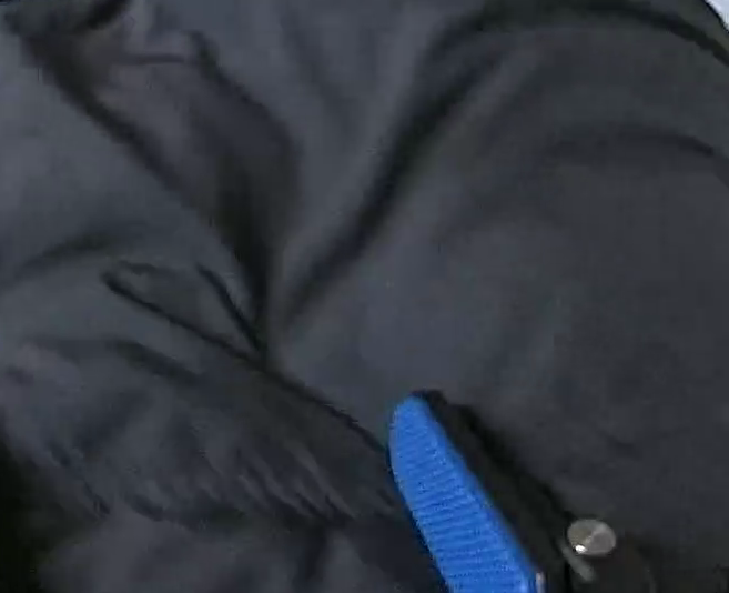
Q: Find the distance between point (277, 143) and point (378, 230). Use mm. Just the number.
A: 31
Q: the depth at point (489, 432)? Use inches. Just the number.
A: 4.8
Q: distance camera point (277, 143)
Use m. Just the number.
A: 0.149
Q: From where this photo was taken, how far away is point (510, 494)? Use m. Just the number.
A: 0.093
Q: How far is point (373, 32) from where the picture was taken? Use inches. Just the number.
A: 6.3
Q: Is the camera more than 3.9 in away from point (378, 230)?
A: Yes.
